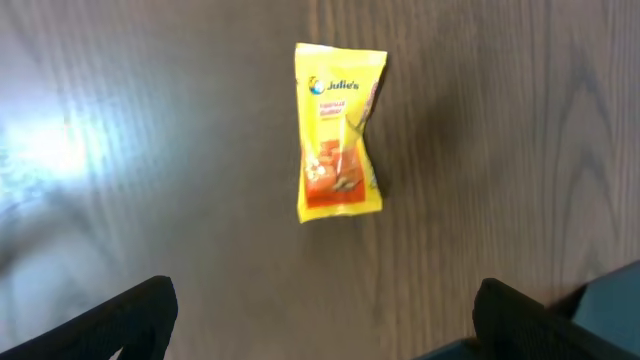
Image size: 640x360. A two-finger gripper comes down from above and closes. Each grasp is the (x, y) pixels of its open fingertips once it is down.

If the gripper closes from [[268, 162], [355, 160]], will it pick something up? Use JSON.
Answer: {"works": false, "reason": "finger_hits_object"}

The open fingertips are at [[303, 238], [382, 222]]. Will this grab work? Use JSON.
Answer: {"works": false, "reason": "misses"}

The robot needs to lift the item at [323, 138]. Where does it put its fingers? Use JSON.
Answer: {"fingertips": [[283, 135], [370, 137]]}

